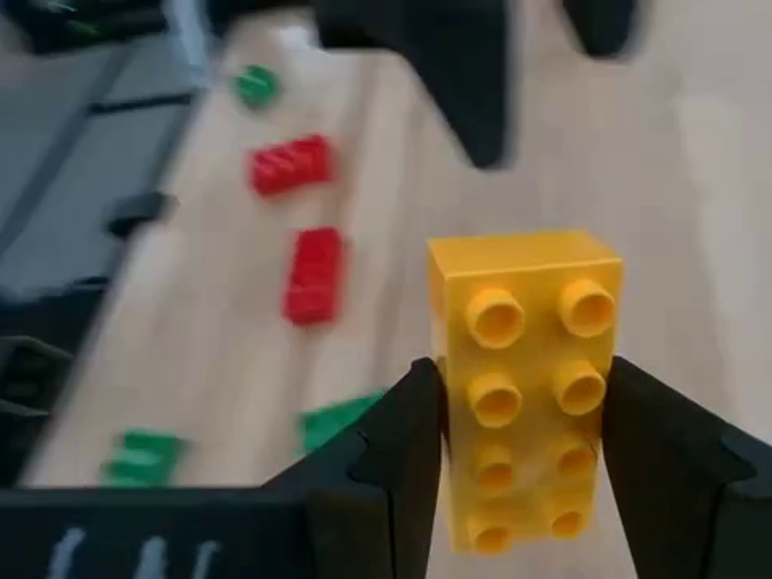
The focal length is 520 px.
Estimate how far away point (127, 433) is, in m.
0.301
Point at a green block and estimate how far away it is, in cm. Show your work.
Pixel: (258, 81)
Opposite edges: (242, 101), (271, 72)
Apparent span = √((271 - 242)² + (101 - 72)²) = 41 px
Real span ≈ 3.6 cm
Depth = focal length · real span / apparent span = 520 · 3.6 / 41 = 45.7 cm
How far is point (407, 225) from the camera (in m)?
0.357
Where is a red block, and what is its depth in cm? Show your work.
Pixel: (307, 306)
Opposite edges: (307, 323), (322, 229)
Apparent span = √((322 - 307)² + (323 - 229)²) = 95 px
Real span ≈ 6.3 cm
Depth = focal length · real span / apparent span = 520 · 6.3 / 95 = 34.5 cm
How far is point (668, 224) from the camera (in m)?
0.310
